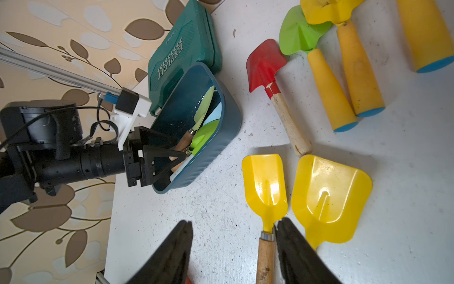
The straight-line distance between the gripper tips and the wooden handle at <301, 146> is 14.6 cm.
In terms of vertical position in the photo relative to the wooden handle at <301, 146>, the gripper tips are further down.
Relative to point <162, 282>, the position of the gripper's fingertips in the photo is higher.
